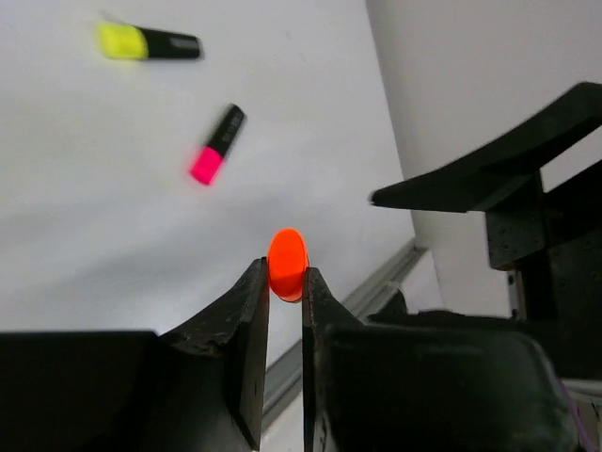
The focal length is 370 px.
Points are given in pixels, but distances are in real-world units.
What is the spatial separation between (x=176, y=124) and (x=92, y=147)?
0.088 m

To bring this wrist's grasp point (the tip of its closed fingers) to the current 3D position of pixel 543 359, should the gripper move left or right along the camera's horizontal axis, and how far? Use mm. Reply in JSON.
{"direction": "right", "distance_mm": 28}

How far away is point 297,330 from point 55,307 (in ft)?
0.929

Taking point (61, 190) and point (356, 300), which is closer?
point (61, 190)

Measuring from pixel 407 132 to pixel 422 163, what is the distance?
0.248ft

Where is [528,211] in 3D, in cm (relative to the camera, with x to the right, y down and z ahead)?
(12.4, -1.0, 20.0)

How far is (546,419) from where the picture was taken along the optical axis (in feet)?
0.095

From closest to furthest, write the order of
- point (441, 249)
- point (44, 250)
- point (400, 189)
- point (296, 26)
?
point (400, 189) → point (44, 250) → point (296, 26) → point (441, 249)

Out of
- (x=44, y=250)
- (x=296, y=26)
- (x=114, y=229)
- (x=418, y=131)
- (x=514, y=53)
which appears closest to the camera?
(x=44, y=250)

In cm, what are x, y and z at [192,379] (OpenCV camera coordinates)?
(-1.4, 2.0, 4.9)

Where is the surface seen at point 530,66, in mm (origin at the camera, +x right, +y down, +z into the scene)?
(403, -286, 643)

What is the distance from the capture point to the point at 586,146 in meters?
0.628

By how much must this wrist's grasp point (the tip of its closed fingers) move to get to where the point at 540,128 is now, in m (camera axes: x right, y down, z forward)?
(0.120, -0.065, 0.024)

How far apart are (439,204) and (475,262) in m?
0.654

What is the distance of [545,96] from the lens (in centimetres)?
64.3

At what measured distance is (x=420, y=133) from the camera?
794 mm

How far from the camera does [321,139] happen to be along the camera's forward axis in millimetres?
561

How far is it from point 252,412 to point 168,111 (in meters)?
0.334

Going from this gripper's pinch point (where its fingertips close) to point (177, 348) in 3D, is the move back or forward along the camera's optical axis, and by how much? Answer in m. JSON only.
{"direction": "back", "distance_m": 0.108}

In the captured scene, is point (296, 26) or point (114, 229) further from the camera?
point (296, 26)

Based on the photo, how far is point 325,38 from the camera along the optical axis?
60.0 centimetres

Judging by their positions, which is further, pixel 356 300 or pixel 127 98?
pixel 356 300

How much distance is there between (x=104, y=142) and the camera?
311mm

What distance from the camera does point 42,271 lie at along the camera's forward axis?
26.8 centimetres

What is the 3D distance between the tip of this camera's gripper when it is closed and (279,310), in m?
0.320

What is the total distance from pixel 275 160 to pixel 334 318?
0.407 metres

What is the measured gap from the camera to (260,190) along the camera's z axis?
45.0cm
